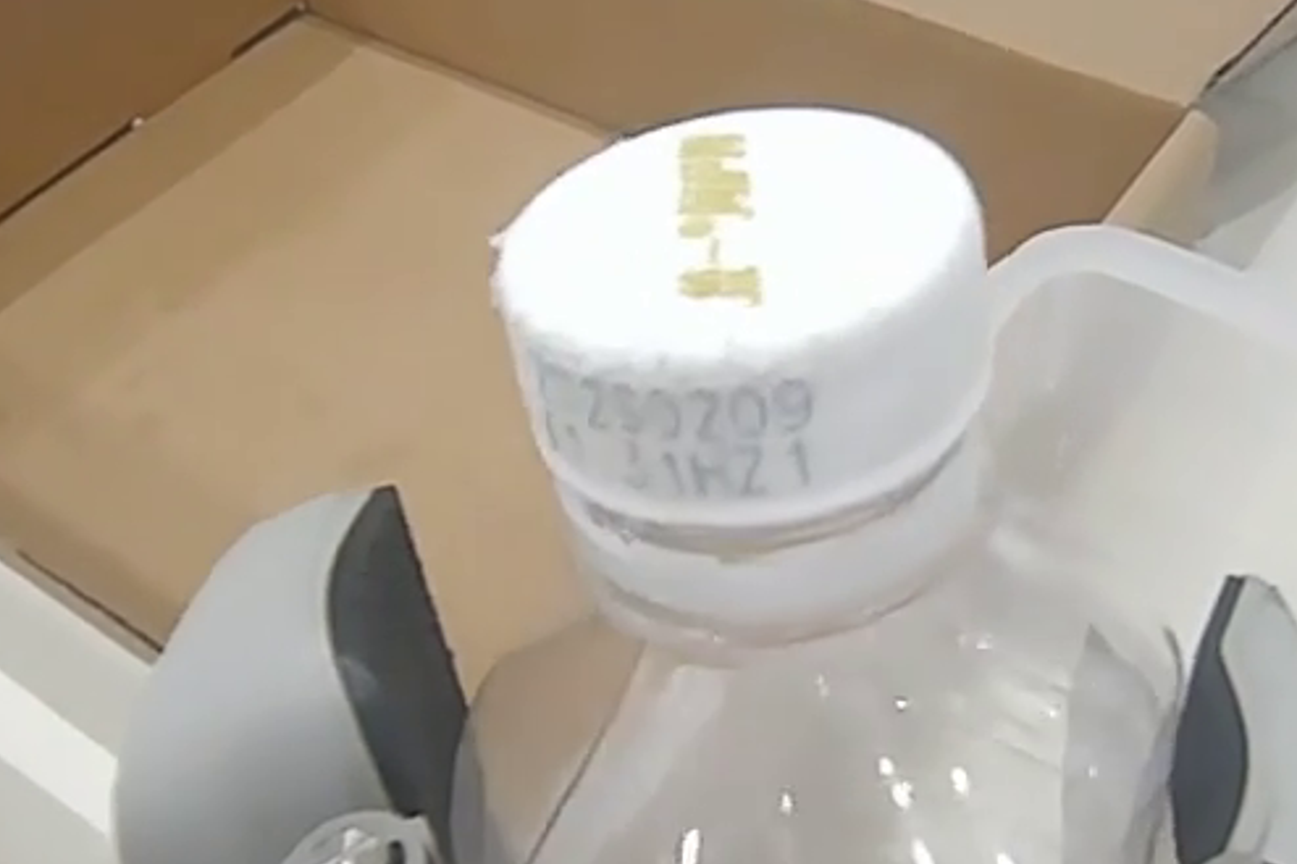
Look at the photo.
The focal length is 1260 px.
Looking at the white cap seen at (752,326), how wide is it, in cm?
3.4 centimetres
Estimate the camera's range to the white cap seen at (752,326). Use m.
0.082 metres
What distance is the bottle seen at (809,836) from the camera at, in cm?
10.2 centimetres
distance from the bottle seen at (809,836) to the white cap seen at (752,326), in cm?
4.2 centimetres
